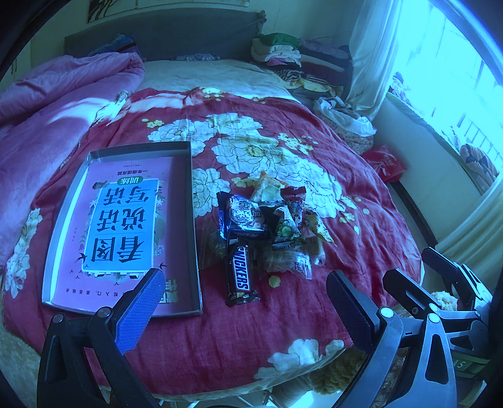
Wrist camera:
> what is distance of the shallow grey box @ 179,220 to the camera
~27.3 cm.
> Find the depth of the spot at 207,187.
~32.4 cm.
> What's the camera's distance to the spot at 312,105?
~143.7 cm.
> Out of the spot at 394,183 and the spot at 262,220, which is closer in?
The spot at 262,220.
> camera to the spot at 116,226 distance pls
~24.2 cm.
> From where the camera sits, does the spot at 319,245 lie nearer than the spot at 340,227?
Yep.
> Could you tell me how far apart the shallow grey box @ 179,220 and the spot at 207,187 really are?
~8.1 cm.
